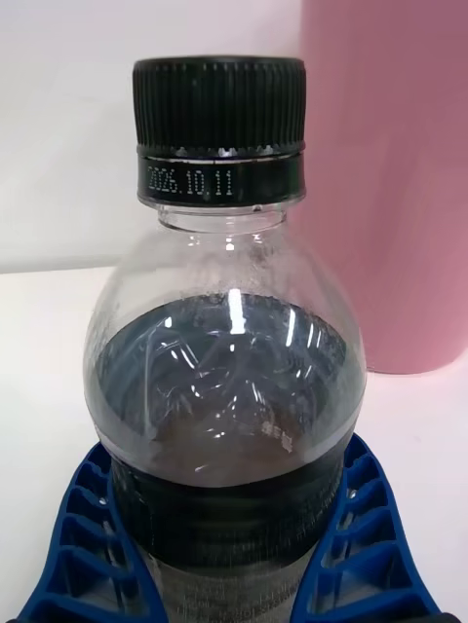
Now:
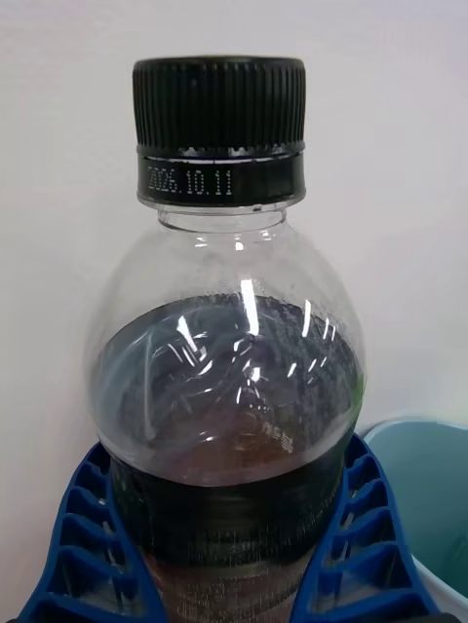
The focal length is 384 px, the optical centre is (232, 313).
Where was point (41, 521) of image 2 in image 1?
[277, 7]
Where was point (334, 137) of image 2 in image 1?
out of view
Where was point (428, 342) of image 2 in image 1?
out of view
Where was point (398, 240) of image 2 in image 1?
out of view
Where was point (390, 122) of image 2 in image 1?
out of view
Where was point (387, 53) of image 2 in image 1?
out of view
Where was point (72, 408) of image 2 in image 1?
out of view
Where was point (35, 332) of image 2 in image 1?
out of view
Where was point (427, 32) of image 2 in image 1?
out of view
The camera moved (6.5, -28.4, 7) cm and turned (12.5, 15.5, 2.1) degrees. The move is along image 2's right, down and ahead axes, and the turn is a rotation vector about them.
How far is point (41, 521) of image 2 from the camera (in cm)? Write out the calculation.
Match in image 1: (277, 7)
Lens distortion: small
Without the rotation = (277, 7) rotated by (-12.5, -15.5, -2.1) degrees = (164, 124)
Disparity in y = 124 - 521 = -397 px
Pixels from centre = 124 - 313 = -189 px
Depth = (focal length * move down - pixels from centre * move ahead) / disparity = (384 * (-28.4) - (-189) * 7) / (-397) = (-10905.6 - (-1323)) / (-397) = -9582.6 / (-397) = 24.1 cm
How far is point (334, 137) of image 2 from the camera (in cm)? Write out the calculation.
Match in image 1: out of view, so can't triangulate
Depth by eye ≈ 20.3 cm
